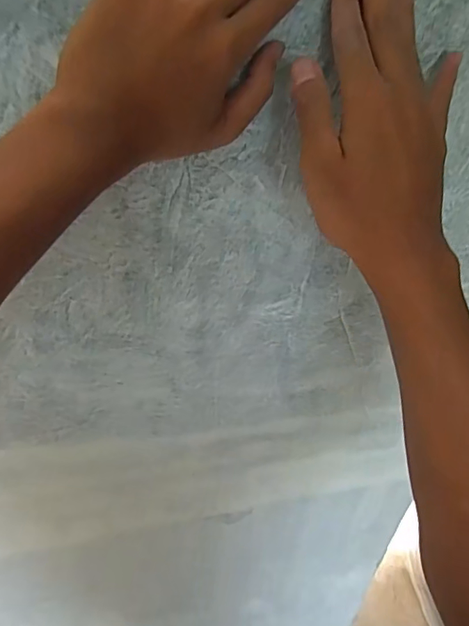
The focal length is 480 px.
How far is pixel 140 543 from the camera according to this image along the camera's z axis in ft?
1.886

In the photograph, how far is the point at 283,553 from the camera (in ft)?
2.225

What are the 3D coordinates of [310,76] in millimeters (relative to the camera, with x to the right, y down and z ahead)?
(42, -130, 267)

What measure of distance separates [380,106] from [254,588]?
0.710 m

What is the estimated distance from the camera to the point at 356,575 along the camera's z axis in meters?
0.797

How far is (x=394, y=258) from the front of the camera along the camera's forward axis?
25.3cm

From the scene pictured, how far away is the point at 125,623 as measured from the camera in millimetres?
711

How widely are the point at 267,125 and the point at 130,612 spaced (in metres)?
0.697

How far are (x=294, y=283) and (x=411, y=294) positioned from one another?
152 millimetres

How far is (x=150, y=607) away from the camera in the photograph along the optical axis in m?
0.690

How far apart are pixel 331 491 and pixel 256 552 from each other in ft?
0.478

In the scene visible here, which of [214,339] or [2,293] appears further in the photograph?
[214,339]

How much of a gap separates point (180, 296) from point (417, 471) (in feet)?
0.696

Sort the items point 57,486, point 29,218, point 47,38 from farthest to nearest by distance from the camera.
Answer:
1. point 57,486
2. point 47,38
3. point 29,218

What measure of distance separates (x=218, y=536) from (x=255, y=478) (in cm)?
11.9

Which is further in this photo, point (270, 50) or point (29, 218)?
point (270, 50)

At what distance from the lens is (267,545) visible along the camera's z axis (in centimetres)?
65.2

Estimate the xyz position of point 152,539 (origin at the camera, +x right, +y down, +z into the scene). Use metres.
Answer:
(-0.099, 0.276, 0.578)

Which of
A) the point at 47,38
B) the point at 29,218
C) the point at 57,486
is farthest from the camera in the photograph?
the point at 57,486

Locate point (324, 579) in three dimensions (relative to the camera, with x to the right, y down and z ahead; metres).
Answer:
(0.150, 0.444, 0.783)

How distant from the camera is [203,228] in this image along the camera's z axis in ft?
1.150

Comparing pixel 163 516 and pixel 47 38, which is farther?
pixel 163 516

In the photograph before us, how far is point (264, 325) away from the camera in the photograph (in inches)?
16.43
